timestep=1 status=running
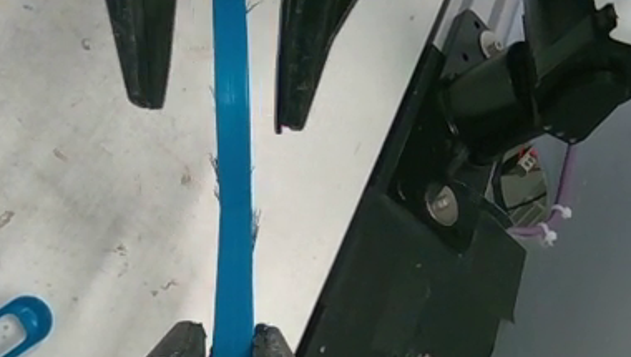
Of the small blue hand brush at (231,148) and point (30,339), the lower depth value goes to the small blue hand brush at (231,148).
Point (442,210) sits 47.8 cm from the camera.
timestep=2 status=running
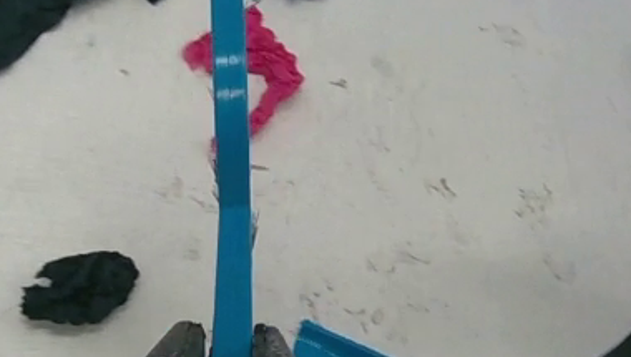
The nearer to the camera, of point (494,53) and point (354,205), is point (354,205).
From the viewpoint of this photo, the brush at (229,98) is 16.2 cm away.
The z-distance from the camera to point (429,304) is 42.9 cm.
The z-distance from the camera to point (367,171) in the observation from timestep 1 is 45.3 cm.
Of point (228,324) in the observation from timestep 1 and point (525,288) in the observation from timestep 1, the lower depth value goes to point (228,324) in the observation from timestep 1.
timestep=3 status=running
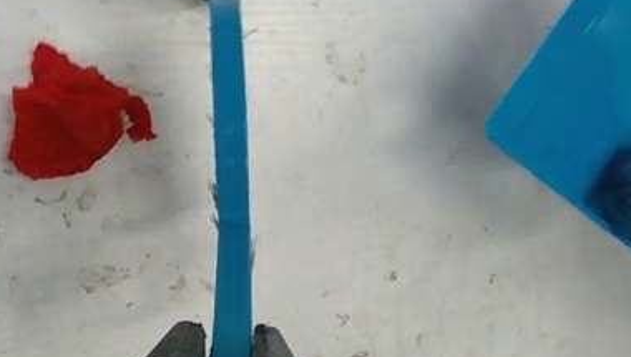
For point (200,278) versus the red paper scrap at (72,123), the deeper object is point (200,278).
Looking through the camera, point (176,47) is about 29.8 cm away.
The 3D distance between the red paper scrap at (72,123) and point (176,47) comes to 6.1 cm.
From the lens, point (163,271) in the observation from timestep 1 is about 33.8 cm away.
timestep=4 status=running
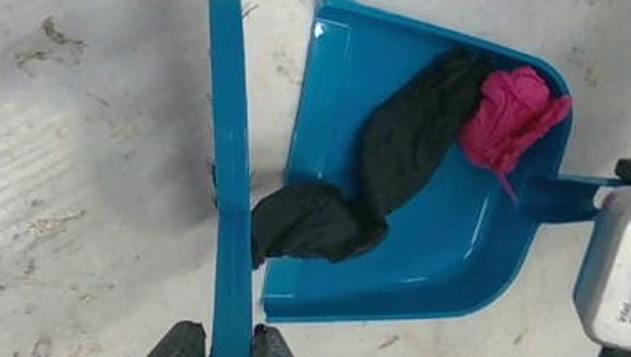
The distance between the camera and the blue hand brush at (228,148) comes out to 15.1 cm.
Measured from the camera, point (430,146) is 30.1 cm away.
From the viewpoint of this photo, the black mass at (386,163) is 28.6 cm away.
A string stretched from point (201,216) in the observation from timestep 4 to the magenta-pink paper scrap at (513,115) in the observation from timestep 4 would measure 13.2 cm.
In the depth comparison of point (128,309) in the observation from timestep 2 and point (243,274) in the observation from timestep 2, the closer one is point (243,274) in the observation from timestep 2.
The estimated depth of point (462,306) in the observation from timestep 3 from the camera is 41.3 cm.
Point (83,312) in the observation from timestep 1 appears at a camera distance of 30.5 cm.
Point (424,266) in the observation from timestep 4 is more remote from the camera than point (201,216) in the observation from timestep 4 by 6.8 cm.
